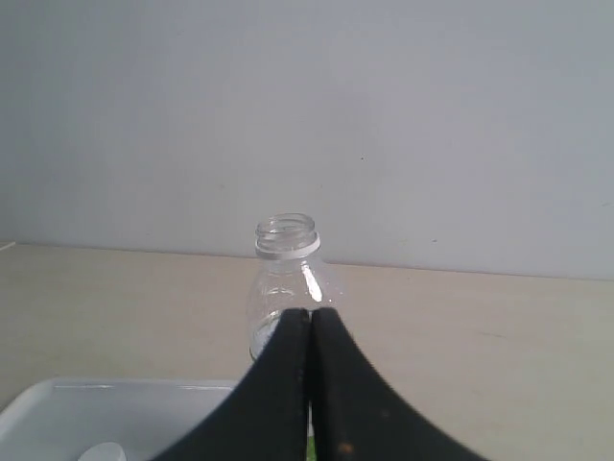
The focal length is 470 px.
How far away does the spot at x=531, y=308 sit from the point where this was shot? (Unit: m) Roughly is fine. Just the number. Answer: 0.56
Estimate how far from the lens the spot at x=315, y=172 is. (Unit: m) Roughly is fine. Just the number. Answer: 0.68
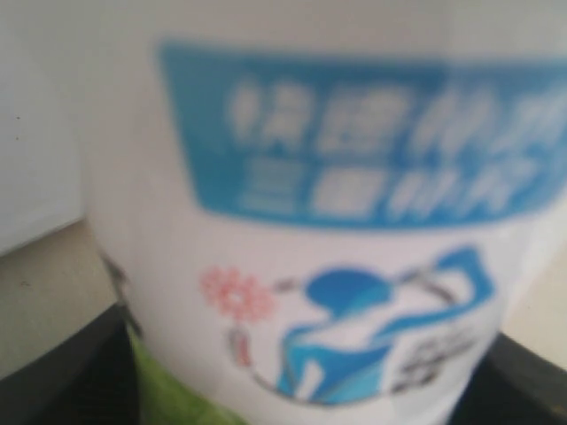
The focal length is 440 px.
How far away does the spot at x=94, y=280 sit from the point where this was shot? (Unit: m) Roughly is fine. Just the number. Answer: 0.16
Estimate how far from the lens the spot at x=54, y=185 is. (Unit: m) Roughly is fine. Just the number. Answer: 0.18
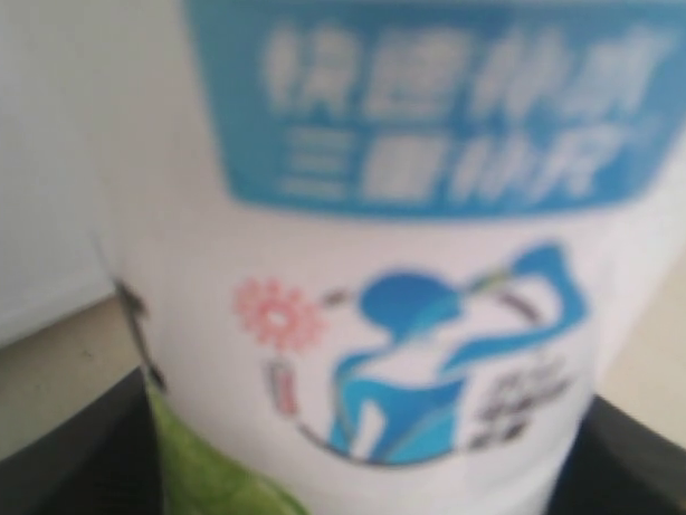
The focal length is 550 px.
How far away does the spot at x=86, y=250 sit from the point where this was shot? (Unit: m) Roughly is fine. Just the number. Answer: 0.19
Estimate how far from the lens the spot at x=53, y=365 is. (Unit: m) Roughly is fine. Just the number. Answer: 0.16
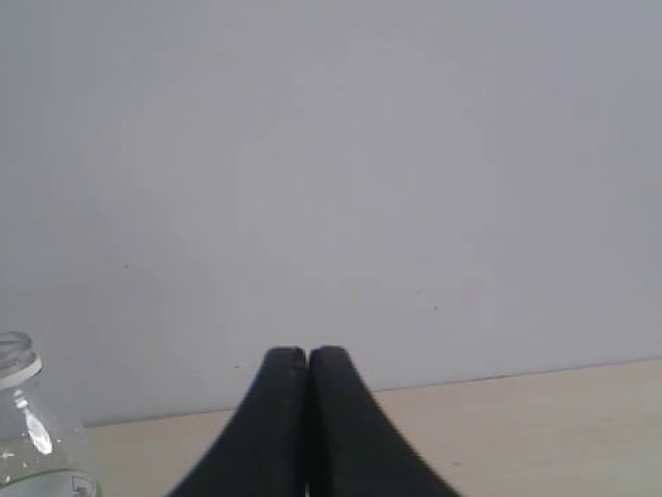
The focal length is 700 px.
How far away does the spot at x=648, y=373 sit from the point where this was shot? (Unit: m) Roughly is fine. Just the number. Answer: 0.72
Estimate how far from the lens the spot at x=406, y=251 is. (Unit: m) Roughly is fine. Just the number. Answer: 0.69
